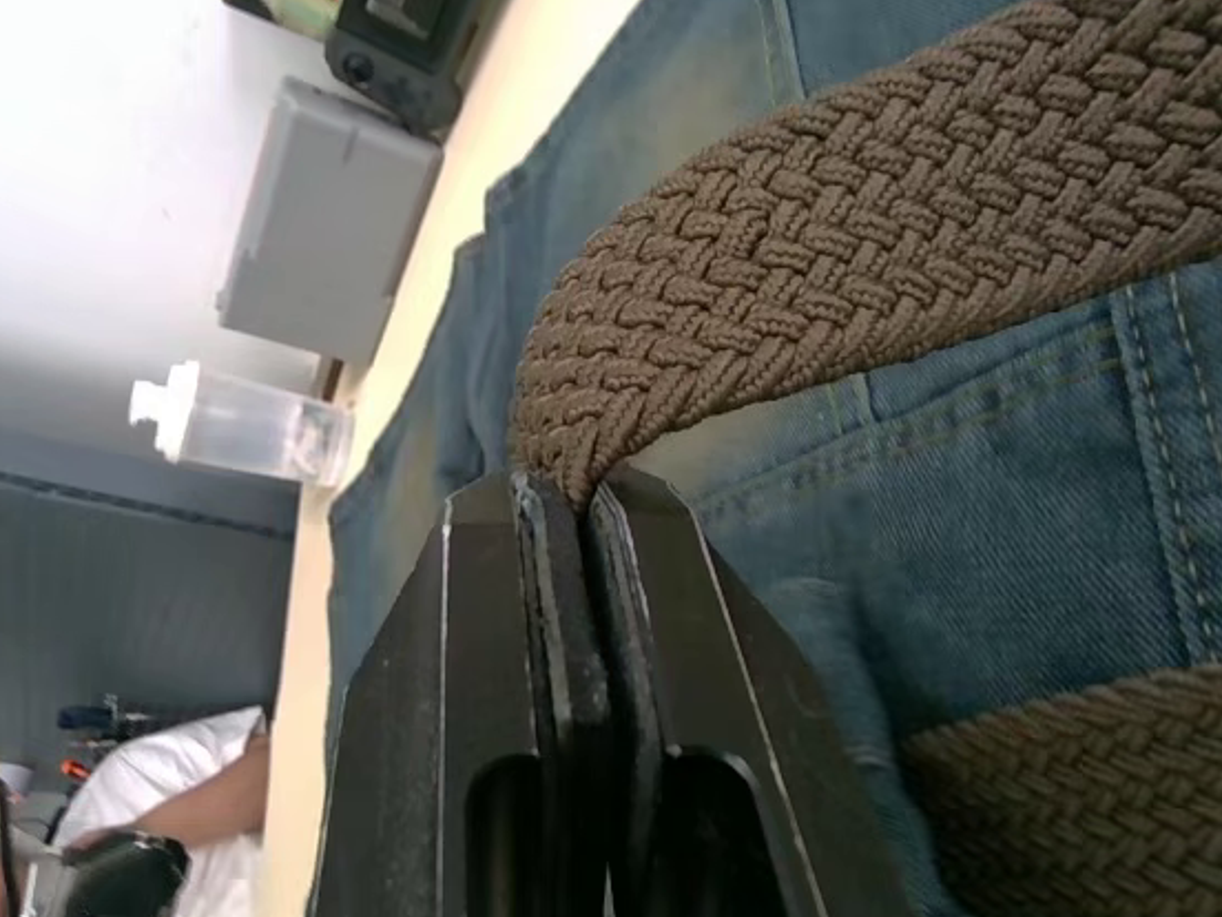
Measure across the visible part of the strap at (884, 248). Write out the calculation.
Actual size ≈ 2.6 cm
Edge pixels: (824, 97), (925, 350)
Size in the image = sqrt((925 - 824)^2 + (350 - 97)^2) = 272 px
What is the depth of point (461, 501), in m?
0.077
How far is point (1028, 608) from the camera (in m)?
0.146
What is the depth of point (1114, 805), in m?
0.118
